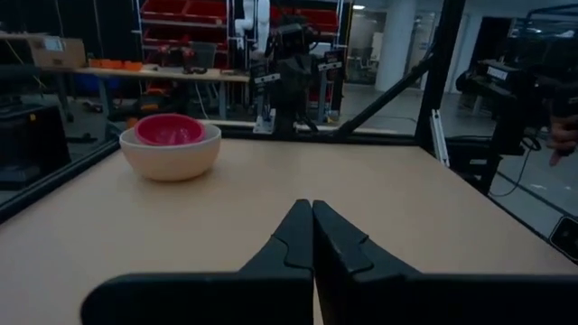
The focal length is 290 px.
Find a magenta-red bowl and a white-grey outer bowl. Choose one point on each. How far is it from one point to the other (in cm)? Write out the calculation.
Magenta-red bowl: at (168, 129), depth ≈ 55.5 cm
White-grey outer bowl: at (171, 155), depth ≈ 47.1 cm
Gap in the image plane ≈ 6.6 cm
Depth gap = 55.5 - 47.1 = 8.4 cm
Distance = √(gap in the image plane² + depth gap²) = √(6.6² + 8.4²) = 10.7 cm
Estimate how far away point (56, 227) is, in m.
0.38
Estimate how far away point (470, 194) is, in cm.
54.8
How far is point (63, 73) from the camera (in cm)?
298.4
